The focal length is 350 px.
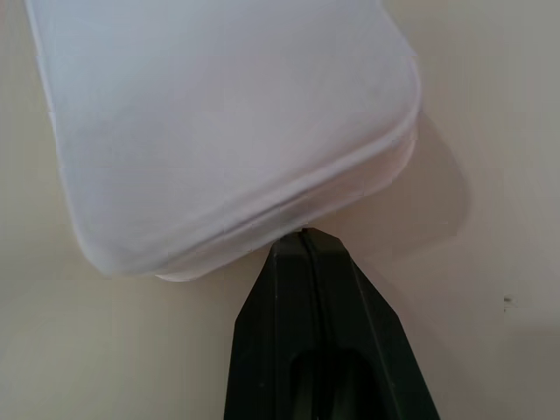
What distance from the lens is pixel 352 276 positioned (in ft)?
0.23

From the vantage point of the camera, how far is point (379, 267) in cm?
9.2

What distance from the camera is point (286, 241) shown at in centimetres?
8.3

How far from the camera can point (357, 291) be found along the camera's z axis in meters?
0.07

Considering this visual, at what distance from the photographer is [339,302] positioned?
0.06 metres

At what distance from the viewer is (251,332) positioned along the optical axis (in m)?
0.06

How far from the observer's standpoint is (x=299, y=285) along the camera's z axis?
67mm
